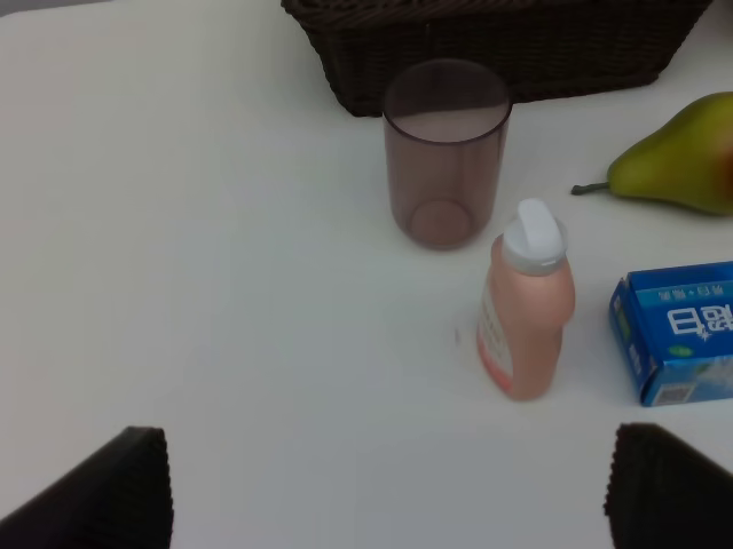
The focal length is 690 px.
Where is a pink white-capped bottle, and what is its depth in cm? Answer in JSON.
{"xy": [526, 310], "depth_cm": 25.5}
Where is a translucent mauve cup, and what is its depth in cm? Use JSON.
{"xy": [446, 154], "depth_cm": 29.6}
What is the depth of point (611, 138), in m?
0.400
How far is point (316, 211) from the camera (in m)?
0.376
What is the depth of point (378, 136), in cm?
40.9
